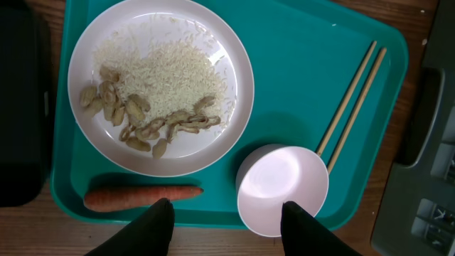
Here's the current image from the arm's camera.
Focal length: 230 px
<question>Which way and how far, on each of its three axes, should the hand travel to reach the white plate located at (136, 17)? Give it in cm.</question>
<answer>left: 8.9 centimeters, up: 7.1 centimeters, forward: 17.9 centimeters</answer>
<question>Straight-line distance, gripper fingertips to the stick located at (382, 52)? Give it in cm.</question>
<answer>roughly 33.7 centimeters</answer>
<question>Distance from the end of the fingers to the carrot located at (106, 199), please. Give it in cm.</question>
<answer>roughly 20.4 centimeters</answer>
